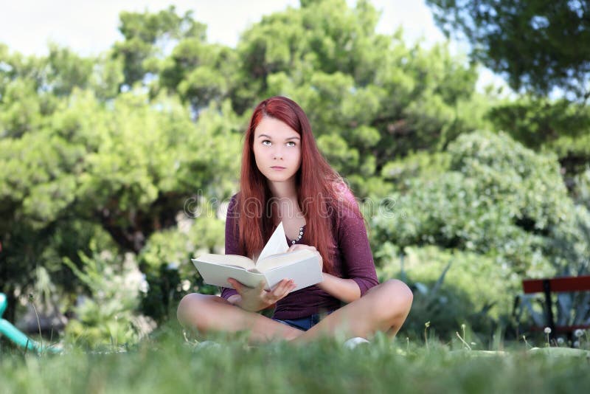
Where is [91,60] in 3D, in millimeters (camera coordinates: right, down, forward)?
(-5886, -3963, 18797)

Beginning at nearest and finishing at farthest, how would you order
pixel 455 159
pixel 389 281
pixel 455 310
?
pixel 389 281 → pixel 455 310 → pixel 455 159

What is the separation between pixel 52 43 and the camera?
17625 mm

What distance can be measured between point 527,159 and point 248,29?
11.0 metres

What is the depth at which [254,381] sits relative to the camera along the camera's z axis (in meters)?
1.34

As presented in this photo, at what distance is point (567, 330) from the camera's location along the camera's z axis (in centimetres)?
544

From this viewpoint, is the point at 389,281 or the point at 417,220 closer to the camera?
the point at 389,281

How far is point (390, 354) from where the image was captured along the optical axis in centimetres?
164

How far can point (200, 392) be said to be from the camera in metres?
1.29

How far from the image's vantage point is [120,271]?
1277 cm

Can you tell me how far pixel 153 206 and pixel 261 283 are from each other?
1420 cm

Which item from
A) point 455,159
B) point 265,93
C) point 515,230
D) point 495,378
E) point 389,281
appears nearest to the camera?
point 495,378

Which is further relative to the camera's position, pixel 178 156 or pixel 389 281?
pixel 178 156

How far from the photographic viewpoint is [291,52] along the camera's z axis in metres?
20.4

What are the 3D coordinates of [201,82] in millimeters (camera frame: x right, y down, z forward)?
(-2824, -3471, 19641)

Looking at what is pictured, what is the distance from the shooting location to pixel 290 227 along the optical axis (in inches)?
124

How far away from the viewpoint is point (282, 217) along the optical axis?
322 cm

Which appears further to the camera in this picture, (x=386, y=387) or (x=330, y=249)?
(x=330, y=249)

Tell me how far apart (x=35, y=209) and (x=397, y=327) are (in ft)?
41.6

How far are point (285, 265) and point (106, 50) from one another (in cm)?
1865

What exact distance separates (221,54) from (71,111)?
6.31 meters

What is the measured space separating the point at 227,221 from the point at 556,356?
1.80 metres

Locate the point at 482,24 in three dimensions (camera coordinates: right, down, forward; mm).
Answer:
(2245, -2060, 7762)
